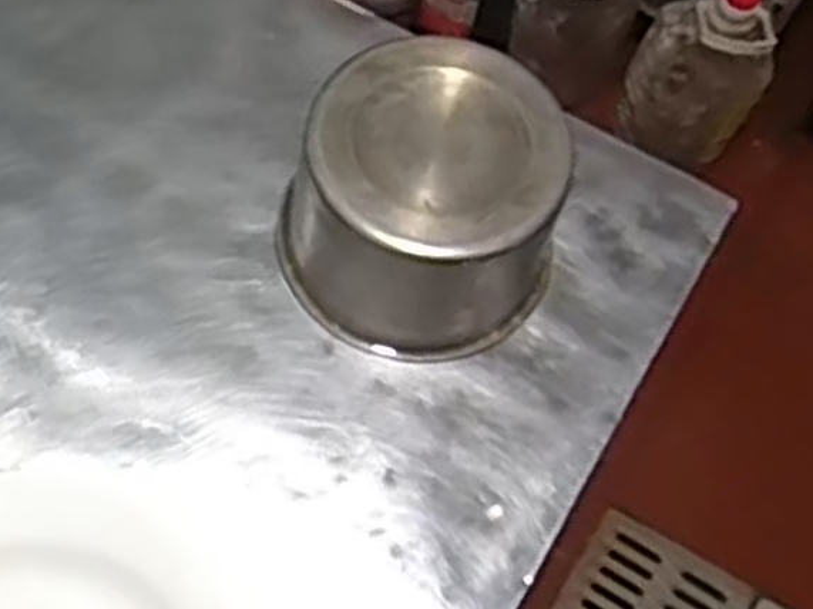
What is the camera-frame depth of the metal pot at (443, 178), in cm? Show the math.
Edge pixels: (425, 36), (425, 359)
Actual span across the line of sight: about 19.5 cm
Span in pixels = 359 - 36 = 323 px
Focal length: about 1130 px
Distance from the camera = focal length * actual span / span in pixels = 1130 * 19.5 / 323 = 68.2 cm
